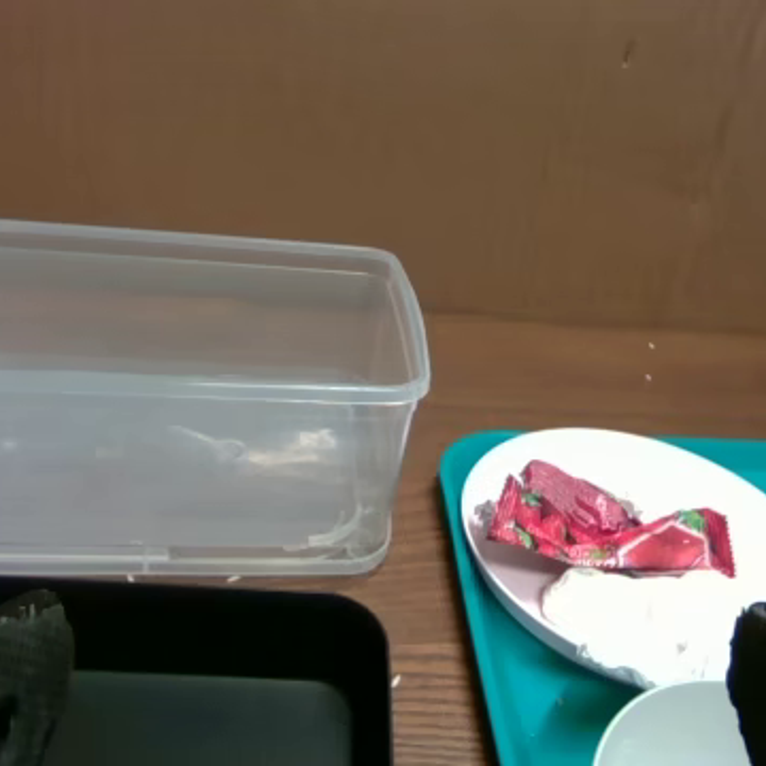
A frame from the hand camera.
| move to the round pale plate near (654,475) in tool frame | right 151 mm; down 161 mm; forward 281 mm |
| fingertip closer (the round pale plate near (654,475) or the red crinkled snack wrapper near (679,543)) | red crinkled snack wrapper |
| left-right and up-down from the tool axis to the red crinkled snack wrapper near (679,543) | right 134 mm; down 145 mm |
